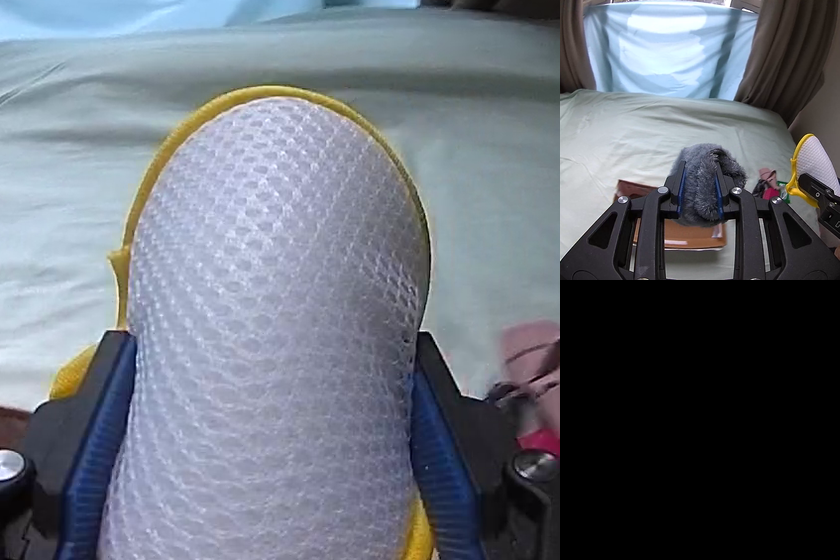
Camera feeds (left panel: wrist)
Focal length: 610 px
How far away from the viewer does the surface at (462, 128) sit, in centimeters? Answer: 64.8 cm or so.
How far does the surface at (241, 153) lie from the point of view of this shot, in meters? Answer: Depth: 0.118 m.
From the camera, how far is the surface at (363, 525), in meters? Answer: Around 0.086 m.
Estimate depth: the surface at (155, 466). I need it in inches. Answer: Close to 3.5 in.
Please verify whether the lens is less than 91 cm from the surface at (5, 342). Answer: yes
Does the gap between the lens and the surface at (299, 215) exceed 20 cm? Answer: no
